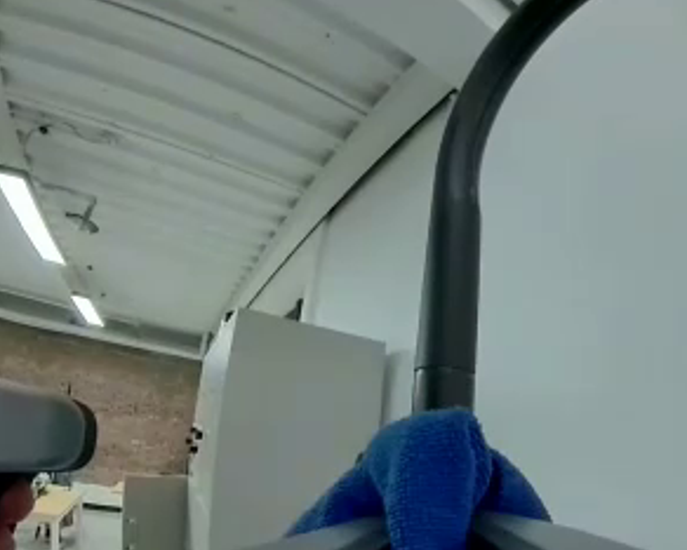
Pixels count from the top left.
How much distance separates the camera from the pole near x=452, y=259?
~0.141 m.
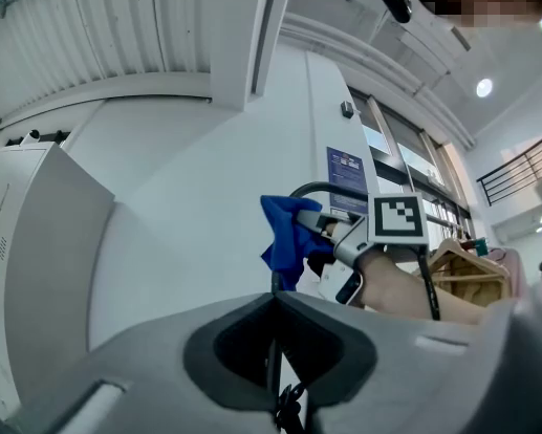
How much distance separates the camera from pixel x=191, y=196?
~0.716 m.
